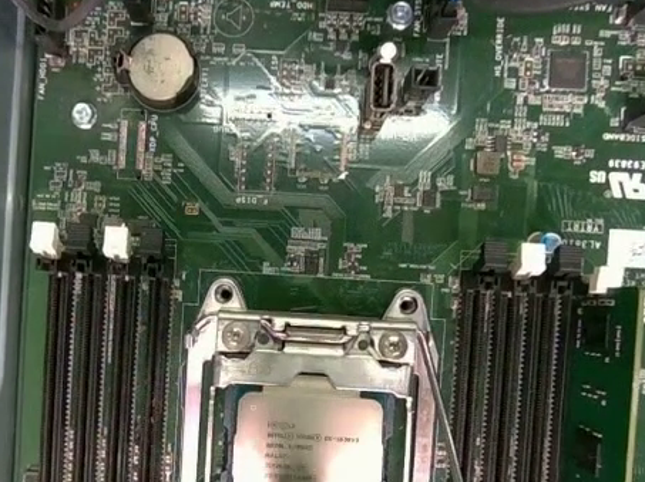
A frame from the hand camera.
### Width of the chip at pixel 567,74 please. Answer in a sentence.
It's about 1.2 cm across.

